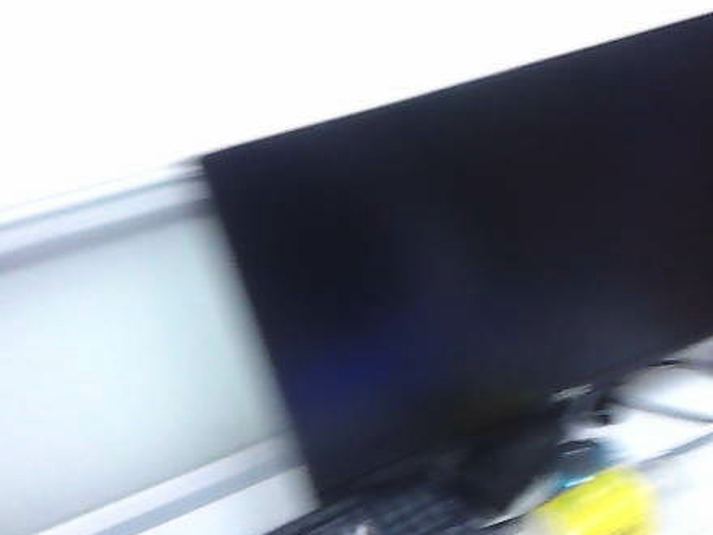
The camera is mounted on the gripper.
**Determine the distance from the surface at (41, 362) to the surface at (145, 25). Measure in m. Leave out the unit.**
0.297

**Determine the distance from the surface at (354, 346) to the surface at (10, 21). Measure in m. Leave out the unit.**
0.358

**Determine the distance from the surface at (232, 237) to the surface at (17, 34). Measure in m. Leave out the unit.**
0.220

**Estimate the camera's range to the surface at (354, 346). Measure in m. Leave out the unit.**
0.621

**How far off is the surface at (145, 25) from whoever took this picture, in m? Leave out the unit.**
0.600

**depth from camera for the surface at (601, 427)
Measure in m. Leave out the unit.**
0.785

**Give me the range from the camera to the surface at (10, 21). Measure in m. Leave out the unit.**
0.575

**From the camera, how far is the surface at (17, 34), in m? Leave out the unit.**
0.578

